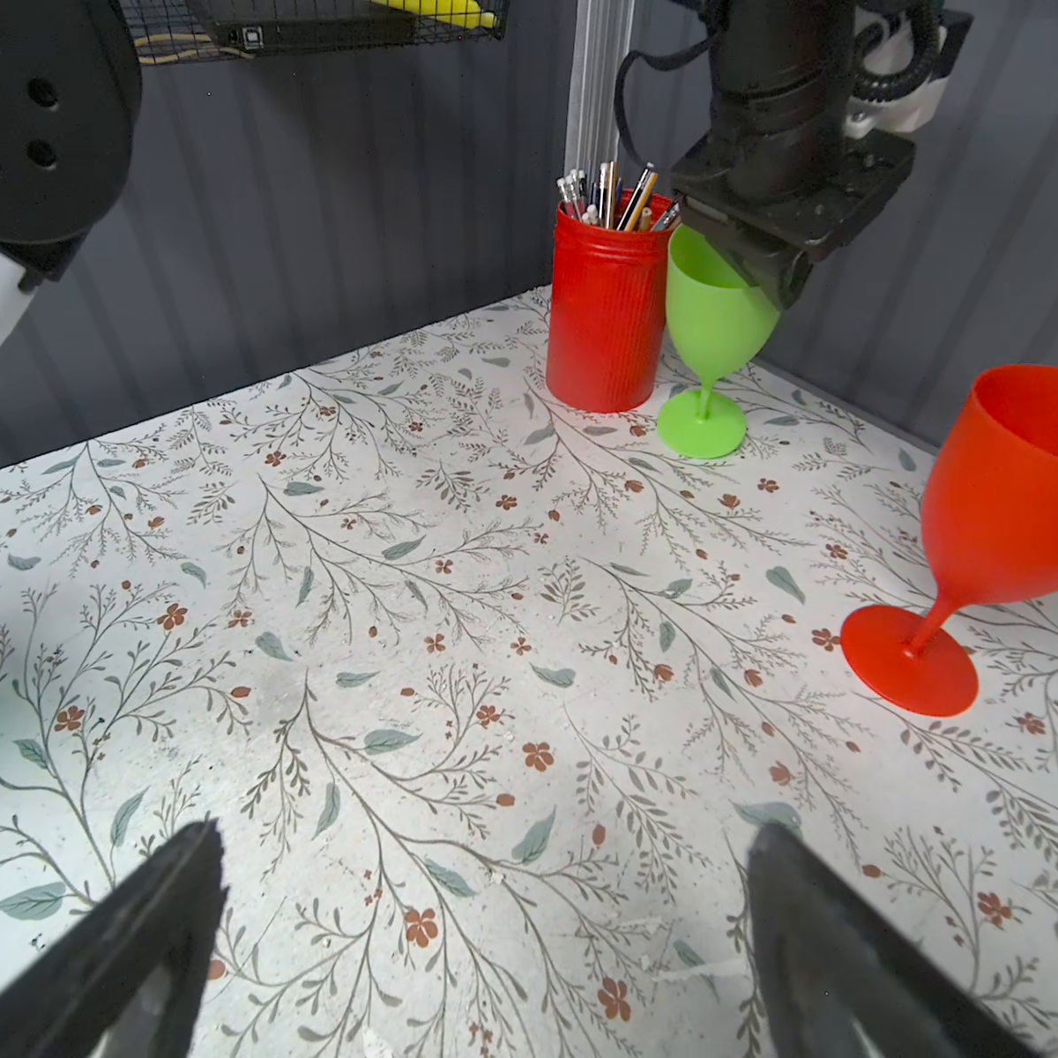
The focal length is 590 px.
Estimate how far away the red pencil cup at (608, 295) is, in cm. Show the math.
True span: about 14.6 cm
Edge pixels: (599, 411), (613, 232)
Apparent span = sqrt((613 - 599)^2 + (411 - 232)^2) = 180 px
Distance from the camera = focal length * true span / apparent span = 590 * 14.6 / 180 = 47.9 cm
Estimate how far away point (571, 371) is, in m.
0.544
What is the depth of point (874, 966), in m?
0.065
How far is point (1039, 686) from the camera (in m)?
0.351
